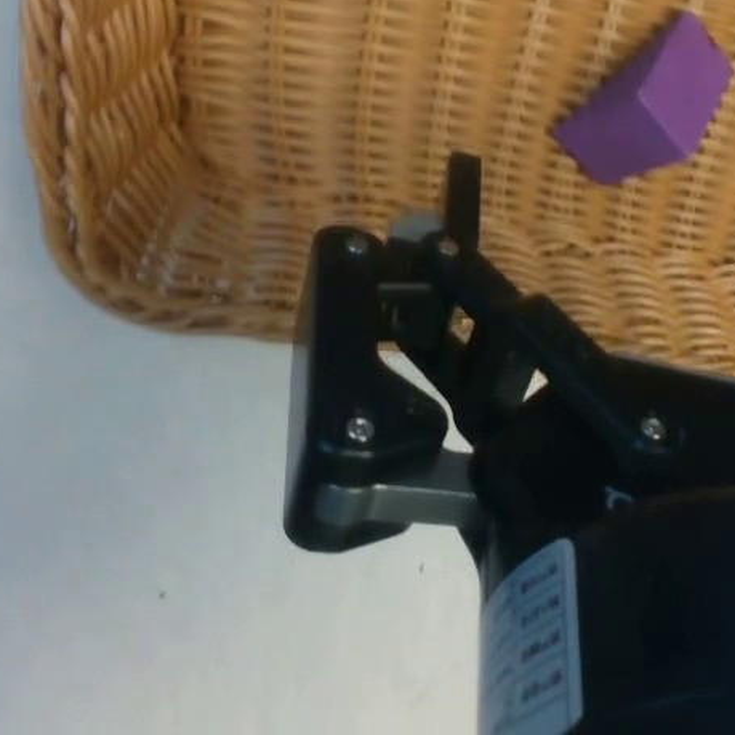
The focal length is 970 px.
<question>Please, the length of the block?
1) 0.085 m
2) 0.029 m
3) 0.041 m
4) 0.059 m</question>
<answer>4</answer>
